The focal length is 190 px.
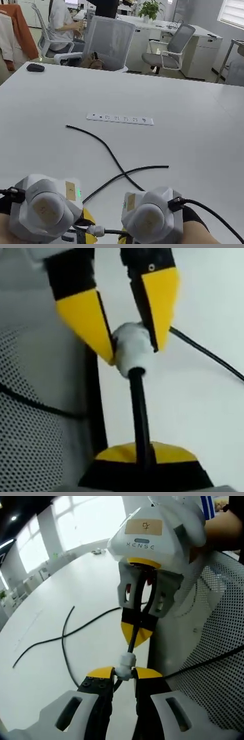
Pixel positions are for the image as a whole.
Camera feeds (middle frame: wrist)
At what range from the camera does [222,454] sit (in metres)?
0.184

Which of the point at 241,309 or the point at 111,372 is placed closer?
the point at 111,372

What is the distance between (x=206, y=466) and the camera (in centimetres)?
17.9

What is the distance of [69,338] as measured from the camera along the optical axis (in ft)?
0.786

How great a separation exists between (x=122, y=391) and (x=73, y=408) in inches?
2.38

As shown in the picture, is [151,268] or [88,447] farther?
[88,447]

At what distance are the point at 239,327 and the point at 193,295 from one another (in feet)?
0.332

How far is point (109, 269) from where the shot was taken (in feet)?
1.014

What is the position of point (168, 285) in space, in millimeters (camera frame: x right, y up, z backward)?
(25, 47, -95)

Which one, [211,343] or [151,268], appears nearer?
[151,268]

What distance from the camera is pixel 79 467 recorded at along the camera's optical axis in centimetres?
18.2

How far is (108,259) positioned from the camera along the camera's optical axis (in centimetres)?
32.3

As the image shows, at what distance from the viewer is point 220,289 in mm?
313

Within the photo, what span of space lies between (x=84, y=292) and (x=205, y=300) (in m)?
0.274

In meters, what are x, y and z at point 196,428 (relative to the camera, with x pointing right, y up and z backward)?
(0.085, -0.068, -0.199)

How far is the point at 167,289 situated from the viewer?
9.6cm

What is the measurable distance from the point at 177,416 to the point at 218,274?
0.331 m
